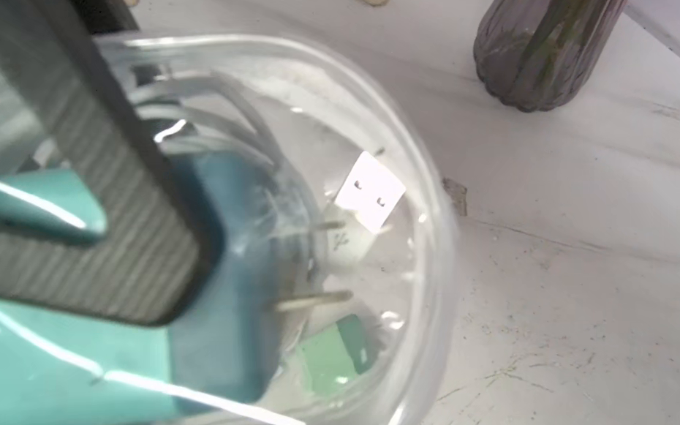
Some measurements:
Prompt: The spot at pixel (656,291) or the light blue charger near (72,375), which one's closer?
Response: light blue charger near (72,375)

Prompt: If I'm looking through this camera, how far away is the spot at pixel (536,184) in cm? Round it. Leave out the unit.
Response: 40

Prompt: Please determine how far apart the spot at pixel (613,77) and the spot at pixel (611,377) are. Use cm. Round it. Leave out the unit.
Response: 26

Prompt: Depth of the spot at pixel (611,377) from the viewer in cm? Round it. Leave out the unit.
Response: 35

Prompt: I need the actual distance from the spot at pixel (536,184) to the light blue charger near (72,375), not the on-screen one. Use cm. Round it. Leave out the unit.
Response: 38

